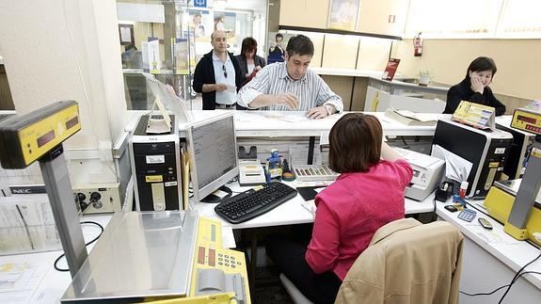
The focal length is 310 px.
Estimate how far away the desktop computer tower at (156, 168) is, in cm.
124.2
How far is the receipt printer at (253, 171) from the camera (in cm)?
172.9
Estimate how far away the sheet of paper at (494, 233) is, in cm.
138.9
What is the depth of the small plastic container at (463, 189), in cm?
168.0
